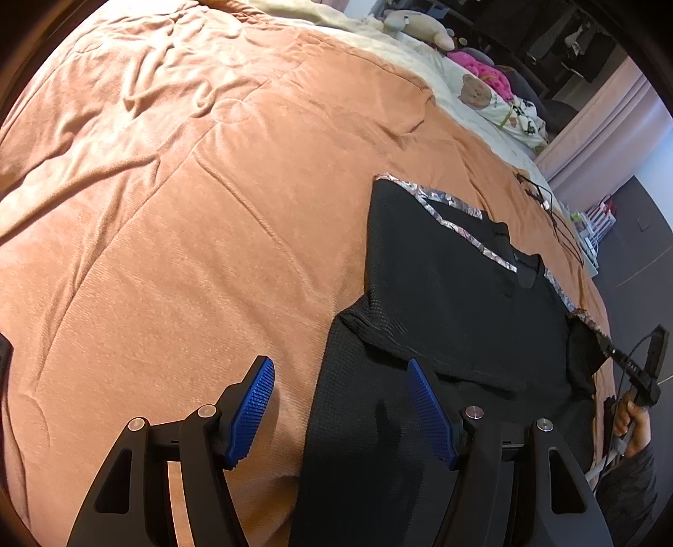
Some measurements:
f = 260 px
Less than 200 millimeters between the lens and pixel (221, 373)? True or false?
True
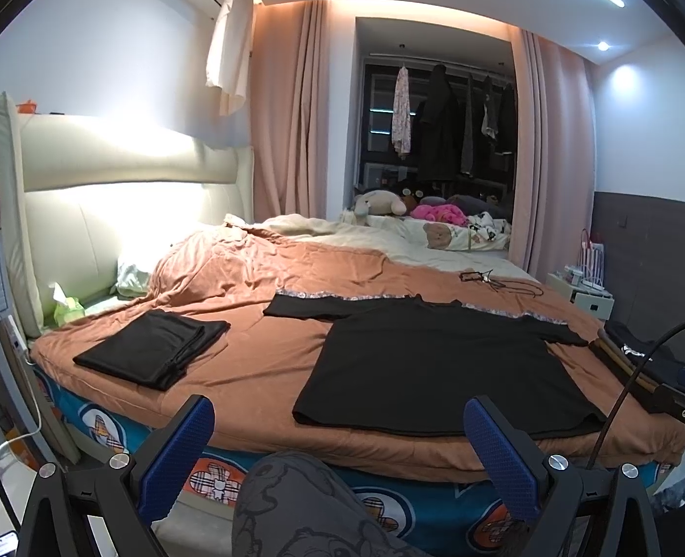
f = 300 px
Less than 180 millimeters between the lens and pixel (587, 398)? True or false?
False
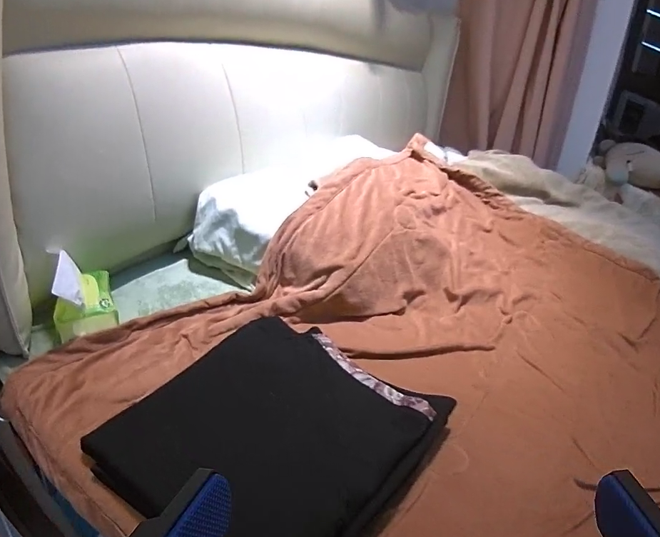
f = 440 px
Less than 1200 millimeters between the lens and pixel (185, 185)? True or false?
True
